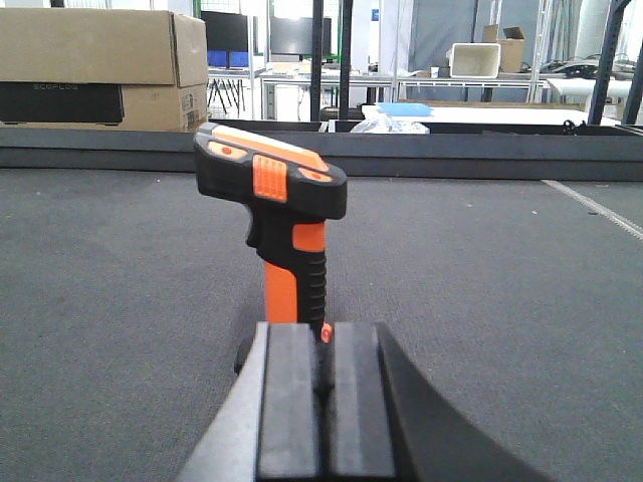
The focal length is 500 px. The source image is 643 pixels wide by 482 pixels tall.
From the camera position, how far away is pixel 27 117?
38.57 inches

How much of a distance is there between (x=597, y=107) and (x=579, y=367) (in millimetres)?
1305

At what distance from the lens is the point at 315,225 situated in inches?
13.04

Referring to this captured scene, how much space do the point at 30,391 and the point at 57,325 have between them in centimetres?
9.4

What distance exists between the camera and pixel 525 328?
445 mm

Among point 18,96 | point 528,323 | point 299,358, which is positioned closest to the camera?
point 299,358

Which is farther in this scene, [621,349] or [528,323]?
[528,323]

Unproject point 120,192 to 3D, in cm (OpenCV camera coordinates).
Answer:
(-34.2, -5.8, 84.0)

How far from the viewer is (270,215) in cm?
32.6

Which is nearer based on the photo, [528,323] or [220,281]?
[528,323]

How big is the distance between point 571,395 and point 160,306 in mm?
356

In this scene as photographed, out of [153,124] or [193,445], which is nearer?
[193,445]

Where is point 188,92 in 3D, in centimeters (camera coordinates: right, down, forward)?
(-28.0, -27.9, 103.5)

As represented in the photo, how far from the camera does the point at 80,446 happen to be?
0.308 m

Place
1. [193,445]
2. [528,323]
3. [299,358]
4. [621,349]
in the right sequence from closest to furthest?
[299,358], [193,445], [621,349], [528,323]

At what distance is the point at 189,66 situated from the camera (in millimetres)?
1034

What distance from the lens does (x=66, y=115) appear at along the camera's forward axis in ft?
3.215

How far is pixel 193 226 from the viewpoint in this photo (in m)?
0.688

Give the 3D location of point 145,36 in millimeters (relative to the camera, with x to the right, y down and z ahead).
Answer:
(-331, -355, 930)

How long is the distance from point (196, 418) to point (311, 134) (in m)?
0.696

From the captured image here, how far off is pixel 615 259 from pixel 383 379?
602 millimetres

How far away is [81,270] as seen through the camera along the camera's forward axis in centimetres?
54.9
